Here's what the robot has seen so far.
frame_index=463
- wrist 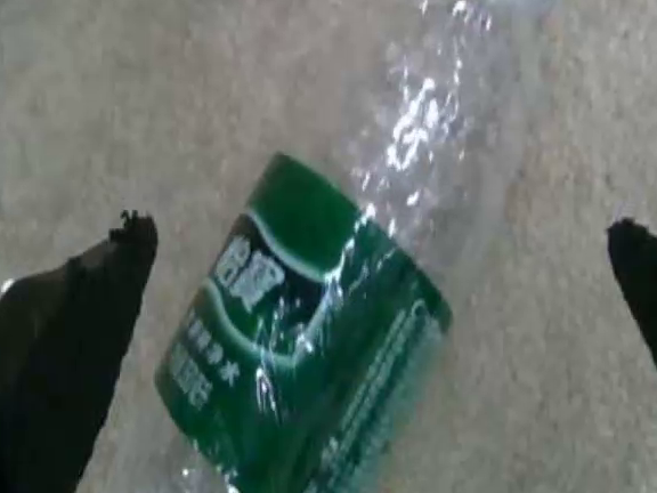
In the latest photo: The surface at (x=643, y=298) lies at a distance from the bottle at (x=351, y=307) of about 59 mm.
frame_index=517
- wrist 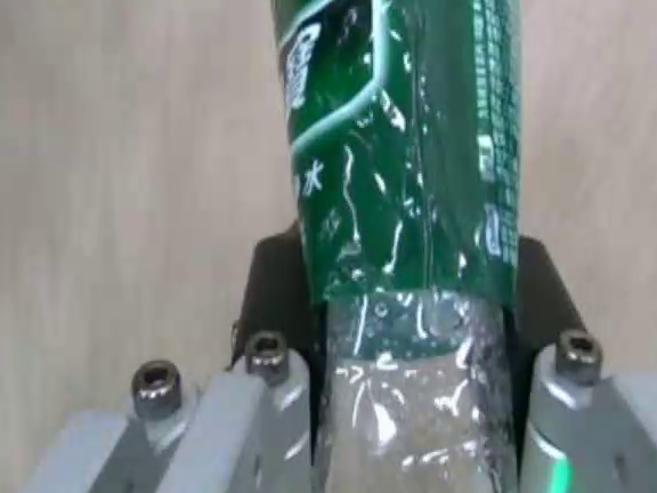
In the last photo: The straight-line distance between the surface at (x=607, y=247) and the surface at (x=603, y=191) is 22 mm.
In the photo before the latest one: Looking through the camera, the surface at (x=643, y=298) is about 109 mm away.
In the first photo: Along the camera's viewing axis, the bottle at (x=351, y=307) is 122 mm out.
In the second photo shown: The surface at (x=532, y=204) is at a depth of 264 mm.
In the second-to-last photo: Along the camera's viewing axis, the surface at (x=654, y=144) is 176 mm out.
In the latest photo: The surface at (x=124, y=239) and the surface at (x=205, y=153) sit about 48 mm from each other.
